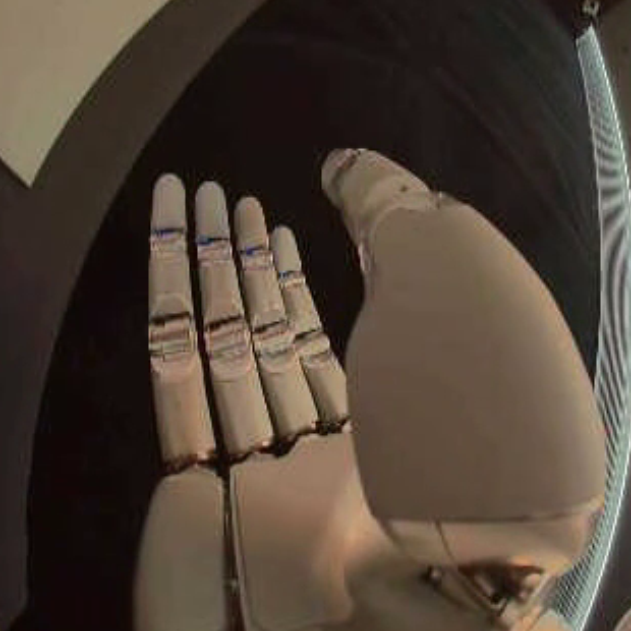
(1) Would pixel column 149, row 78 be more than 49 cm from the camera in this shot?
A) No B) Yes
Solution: A
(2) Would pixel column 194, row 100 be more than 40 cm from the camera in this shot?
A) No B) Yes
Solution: A
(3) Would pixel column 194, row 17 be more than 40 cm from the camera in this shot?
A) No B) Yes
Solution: A
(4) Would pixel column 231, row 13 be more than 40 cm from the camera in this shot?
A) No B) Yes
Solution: A
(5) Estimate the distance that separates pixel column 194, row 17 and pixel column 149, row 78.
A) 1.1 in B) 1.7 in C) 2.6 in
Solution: C
